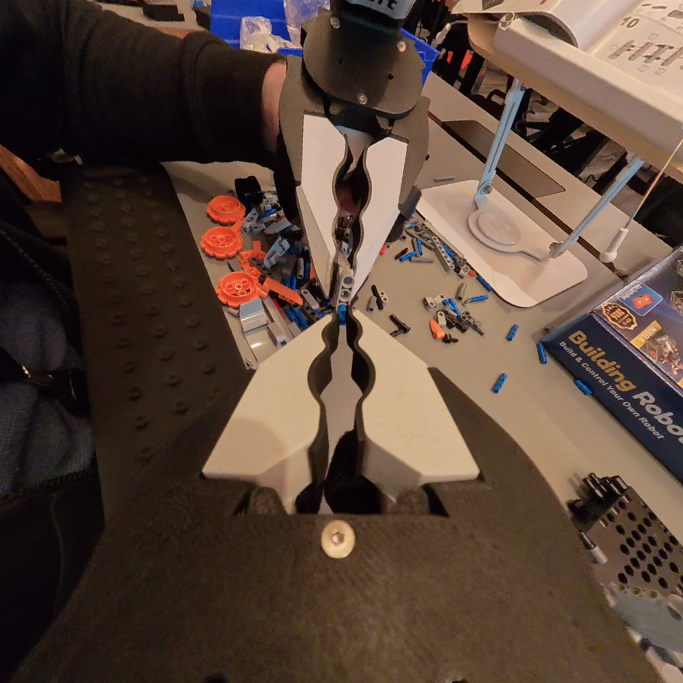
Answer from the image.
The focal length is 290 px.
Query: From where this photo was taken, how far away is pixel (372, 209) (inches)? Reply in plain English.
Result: The distance between the lens and pixel (372, 209) is 6.7 inches.
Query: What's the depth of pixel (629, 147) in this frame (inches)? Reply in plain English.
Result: Relative to the camera, pixel (629, 147) sits at a depth of 9.1 inches.
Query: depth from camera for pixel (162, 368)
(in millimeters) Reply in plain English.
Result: The distance between the lens and pixel (162, 368) is 205 millimeters.
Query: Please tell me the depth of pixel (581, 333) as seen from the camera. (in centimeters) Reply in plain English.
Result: The z-distance from the camera to pixel (581, 333) is 26.6 centimeters.
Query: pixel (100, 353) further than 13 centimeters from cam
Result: Yes.
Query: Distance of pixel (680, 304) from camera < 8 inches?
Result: No.
